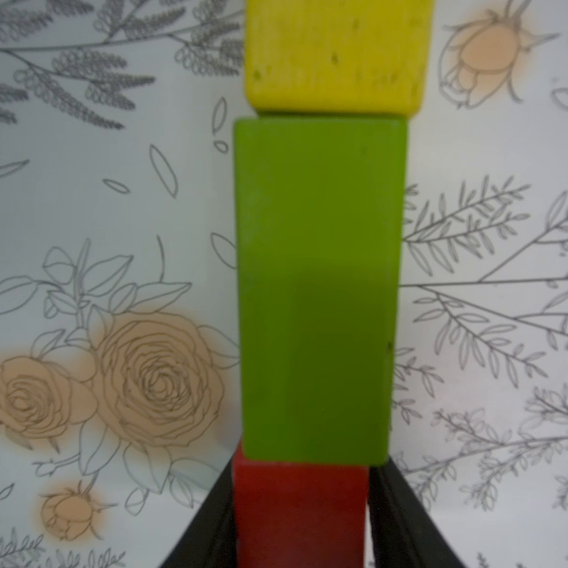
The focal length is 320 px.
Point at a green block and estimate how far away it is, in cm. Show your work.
Pixel: (320, 168)
Opposite edges: (239, 288), (397, 292)
Apparent size = sqrt((397 - 239)**2 + (292 - 288)**2) = 158 px
Actual size ~ 2.9 cm
Distance = focal length * actual size / apparent size = 320 * 2.9 / 158 = 5.9 cm
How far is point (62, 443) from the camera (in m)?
0.101
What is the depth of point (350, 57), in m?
0.050
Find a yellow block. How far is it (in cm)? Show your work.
Pixel: (336, 56)
Opposite edges: (245, 54), (427, 58)
Apparent size = sqrt((427 - 245)**2 + (58 - 54)**2) = 182 px
Actual size ~ 2.9 cm
Distance = focal length * actual size / apparent size = 320 * 2.9 / 182 = 5.1 cm
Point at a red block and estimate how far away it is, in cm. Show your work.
Pixel: (298, 503)
Opposite edges: (235, 507), (365, 507)
Apparent size = 365 - 235 = 130 px
Actual size ~ 3.0 cm
Distance = focal length * actual size / apparent size = 320 * 3.0 / 130 = 7.4 cm
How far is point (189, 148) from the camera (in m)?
0.082
